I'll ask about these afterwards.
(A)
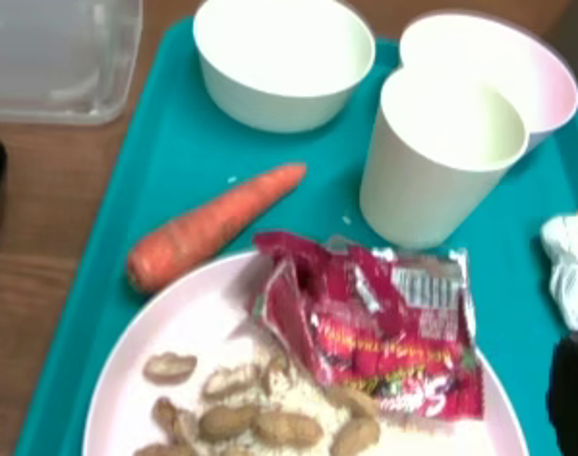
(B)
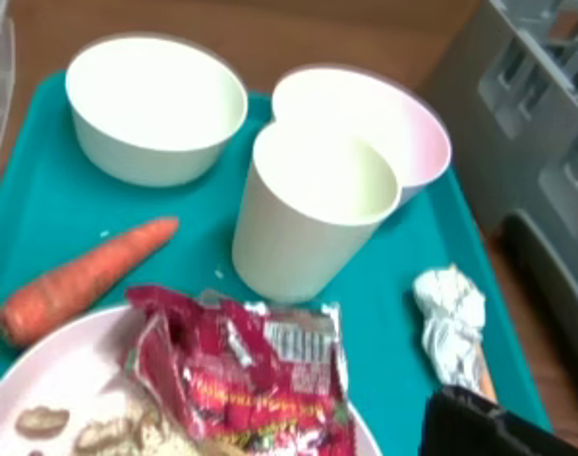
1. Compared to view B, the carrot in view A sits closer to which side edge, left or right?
right
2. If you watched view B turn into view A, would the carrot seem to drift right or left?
right
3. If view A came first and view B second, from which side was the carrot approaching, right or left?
right
